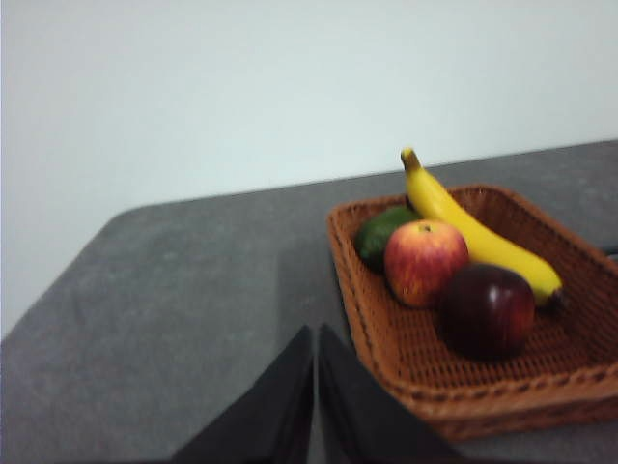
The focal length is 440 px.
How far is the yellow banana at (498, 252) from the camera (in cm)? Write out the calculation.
Real size: about 17.8 cm
Opposite edges: (405, 174), (552, 297)
Size in pixels = sqrt((552 - 405)^2 + (297 - 174)^2) = 192 px
Distance from the camera = focal length * real size / size in pixels = 440 * 17.8 / 192 = 40.8 cm
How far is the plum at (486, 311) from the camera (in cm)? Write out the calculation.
Real size: about 6.5 cm
Opposite edges: (472, 357), (500, 268)
Size in pixels = sqrt((500 - 472)^2 + (357 - 268)^2) = 93 px
Distance from the camera = focal length * real size / size in pixels = 440 * 6.5 / 93 = 30.8 cm
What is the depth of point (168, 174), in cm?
71.7
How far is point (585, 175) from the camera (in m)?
0.638
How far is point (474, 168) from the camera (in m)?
0.722
